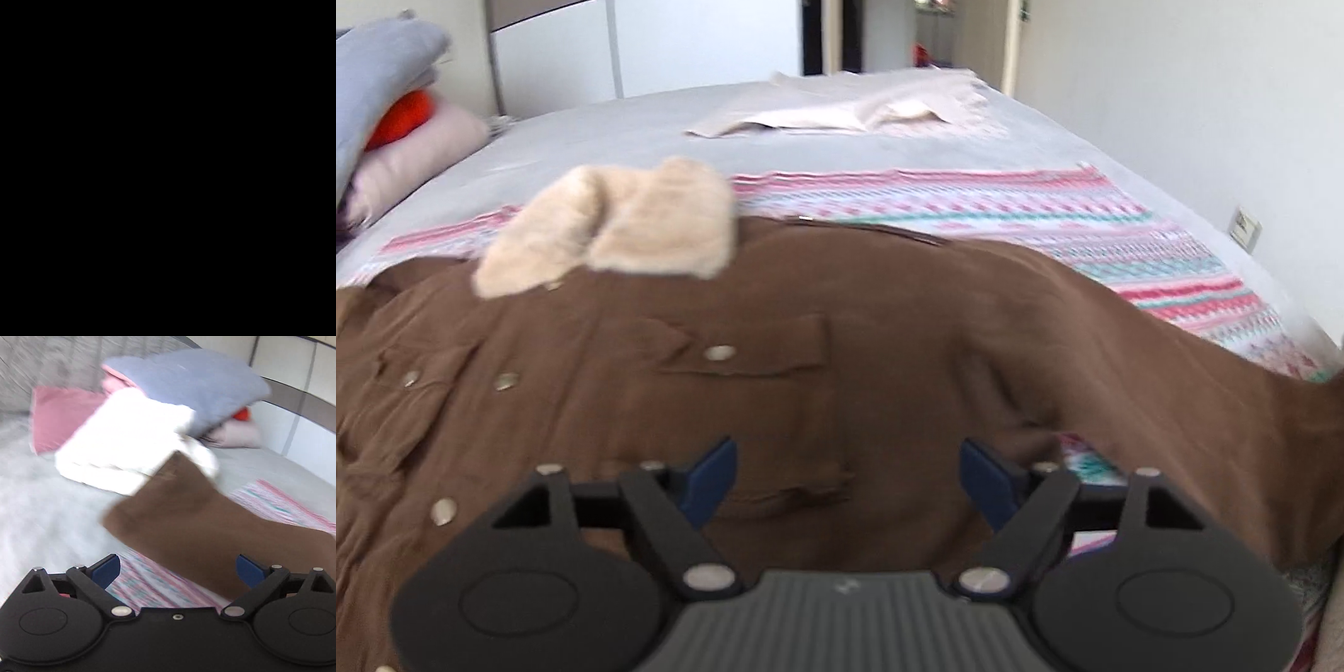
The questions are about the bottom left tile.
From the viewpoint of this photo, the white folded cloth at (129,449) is 12.5 in away.
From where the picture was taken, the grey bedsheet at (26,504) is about 9.9 in away.
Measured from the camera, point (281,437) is 72.3 in away.
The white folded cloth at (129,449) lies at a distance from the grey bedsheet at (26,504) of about 7.8 in.
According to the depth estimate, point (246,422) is 39.7 in from the camera.
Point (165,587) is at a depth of 8.1 in.
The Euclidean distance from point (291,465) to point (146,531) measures 46.4 in.
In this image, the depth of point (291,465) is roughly 41.6 in.
